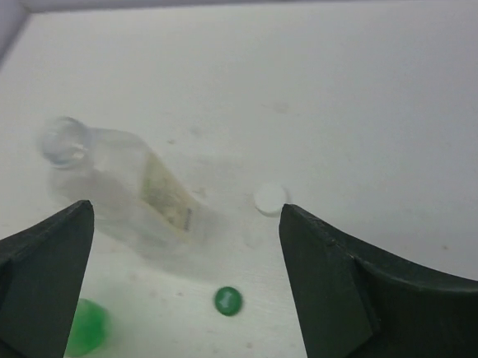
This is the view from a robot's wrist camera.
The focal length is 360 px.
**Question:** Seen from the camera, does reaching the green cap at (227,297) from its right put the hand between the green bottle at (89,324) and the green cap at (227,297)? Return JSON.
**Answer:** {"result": "no"}

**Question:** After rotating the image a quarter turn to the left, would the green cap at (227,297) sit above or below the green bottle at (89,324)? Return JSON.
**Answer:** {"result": "above"}

